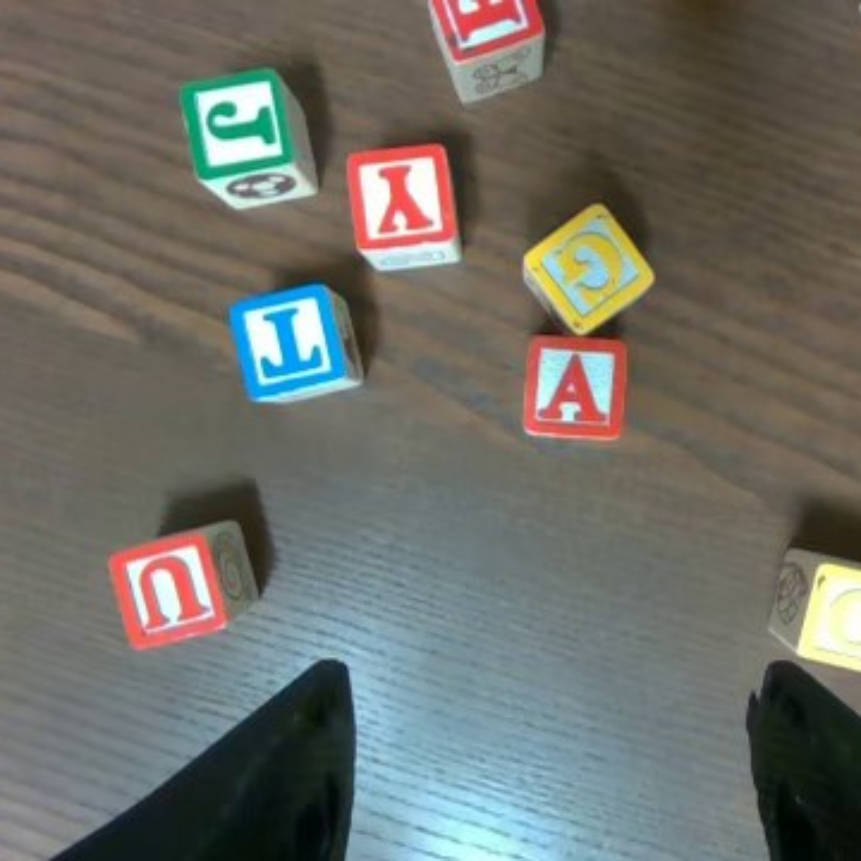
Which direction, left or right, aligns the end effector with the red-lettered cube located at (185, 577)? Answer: Left.
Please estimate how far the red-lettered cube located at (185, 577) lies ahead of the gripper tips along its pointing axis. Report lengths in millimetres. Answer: 117 millimetres.
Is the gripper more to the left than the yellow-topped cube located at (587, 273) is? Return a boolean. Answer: True
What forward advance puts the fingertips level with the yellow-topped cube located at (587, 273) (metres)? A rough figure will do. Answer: 0.16 metres.
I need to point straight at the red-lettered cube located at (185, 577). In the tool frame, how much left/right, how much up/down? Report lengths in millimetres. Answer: Left by 108 millimetres / down by 69 millimetres.
